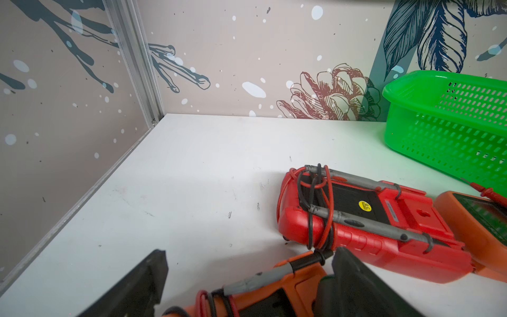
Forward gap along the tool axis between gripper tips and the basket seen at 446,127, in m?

Roughly 0.185 m ahead of the tips.

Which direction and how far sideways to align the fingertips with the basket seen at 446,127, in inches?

Looks like 11.2 in right.

